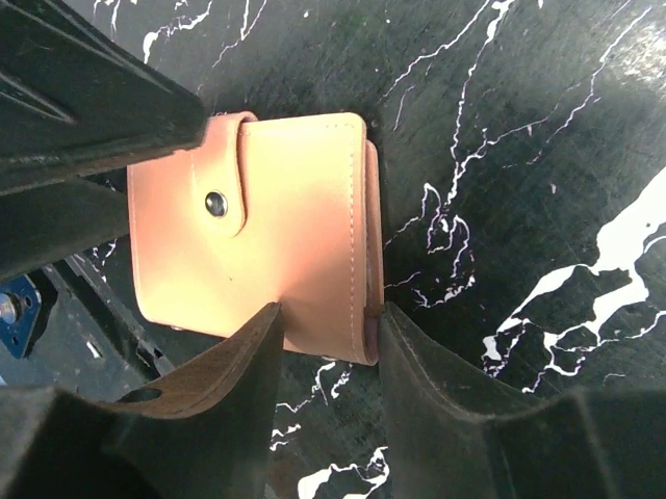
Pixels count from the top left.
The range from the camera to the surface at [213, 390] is 7.7 cm.
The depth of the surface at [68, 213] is 18.1 cm.
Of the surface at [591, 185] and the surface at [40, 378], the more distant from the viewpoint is the surface at [40, 378].
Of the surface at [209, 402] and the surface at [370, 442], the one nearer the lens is the surface at [209, 402].
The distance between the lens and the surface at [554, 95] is 11.4 cm.
